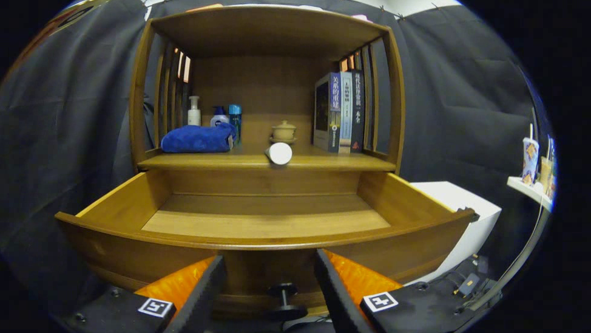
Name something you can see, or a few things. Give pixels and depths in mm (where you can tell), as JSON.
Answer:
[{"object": "side shelf", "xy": [531, 189]}, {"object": "white cylinder", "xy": [279, 153], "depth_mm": 349}, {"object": "white pump bottle", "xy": [193, 112], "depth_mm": 625}, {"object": "lidded ceramic cup", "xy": [284, 130], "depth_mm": 660}, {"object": "countertop", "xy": [334, 163], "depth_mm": 432}, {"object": "folded blue towel", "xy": [198, 138], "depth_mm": 461}]

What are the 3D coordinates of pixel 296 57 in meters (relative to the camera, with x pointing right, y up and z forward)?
(0.021, 0.502, 0.688)

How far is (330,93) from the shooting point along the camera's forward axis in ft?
1.749

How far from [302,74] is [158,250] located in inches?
31.05

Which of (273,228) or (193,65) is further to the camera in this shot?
(193,65)

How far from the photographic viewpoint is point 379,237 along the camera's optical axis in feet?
0.503

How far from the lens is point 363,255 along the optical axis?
15.5cm

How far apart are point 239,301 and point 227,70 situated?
804 millimetres

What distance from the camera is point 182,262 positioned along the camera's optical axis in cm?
12.6

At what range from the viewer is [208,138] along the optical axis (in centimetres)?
46.7

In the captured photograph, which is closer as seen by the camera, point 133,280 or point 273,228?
point 133,280

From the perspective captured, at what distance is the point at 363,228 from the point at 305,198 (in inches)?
7.55

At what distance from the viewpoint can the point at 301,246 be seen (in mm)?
139

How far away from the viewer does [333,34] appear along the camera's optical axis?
45.3cm

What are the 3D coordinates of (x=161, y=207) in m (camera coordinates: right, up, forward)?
(-0.330, -0.115, 0.403)

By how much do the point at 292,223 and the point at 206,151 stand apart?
0.978 feet

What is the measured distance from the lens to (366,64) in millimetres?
518

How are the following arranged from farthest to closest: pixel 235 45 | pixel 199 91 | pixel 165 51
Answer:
pixel 199 91 → pixel 235 45 → pixel 165 51
